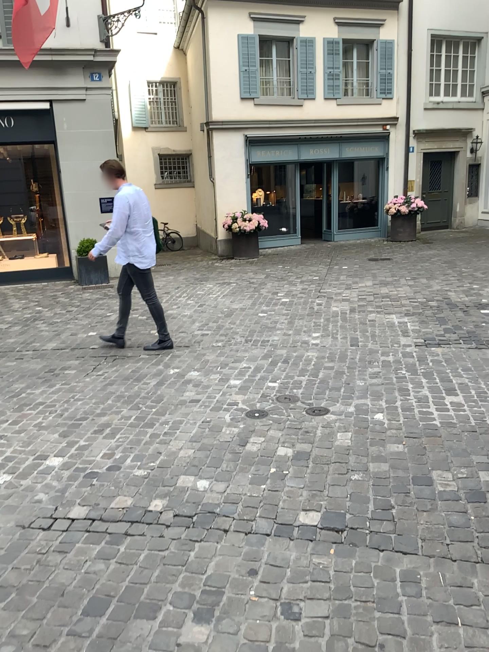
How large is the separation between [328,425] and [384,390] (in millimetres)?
746

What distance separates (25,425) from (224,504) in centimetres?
176

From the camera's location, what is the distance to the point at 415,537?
244 cm

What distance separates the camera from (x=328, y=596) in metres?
2.12

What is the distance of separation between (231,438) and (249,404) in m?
0.52

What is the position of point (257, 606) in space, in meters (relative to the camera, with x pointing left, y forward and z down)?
(-0.05, 2.07, 1.10)

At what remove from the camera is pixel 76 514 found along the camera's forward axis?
108 inches

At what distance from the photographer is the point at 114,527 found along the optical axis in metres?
2.63

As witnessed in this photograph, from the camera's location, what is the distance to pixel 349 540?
2.45 meters

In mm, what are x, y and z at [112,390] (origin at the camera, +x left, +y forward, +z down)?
(1052, 4352, 567)

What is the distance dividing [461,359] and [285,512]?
2621 mm

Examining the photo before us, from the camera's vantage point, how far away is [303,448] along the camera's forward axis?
3.26 meters

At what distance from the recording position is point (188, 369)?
476cm

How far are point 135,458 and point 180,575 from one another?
1.09 meters

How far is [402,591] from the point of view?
2.13m

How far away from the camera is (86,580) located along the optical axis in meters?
2.26

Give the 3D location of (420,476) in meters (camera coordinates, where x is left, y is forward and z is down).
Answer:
(-0.95, 2.90, 0.84)
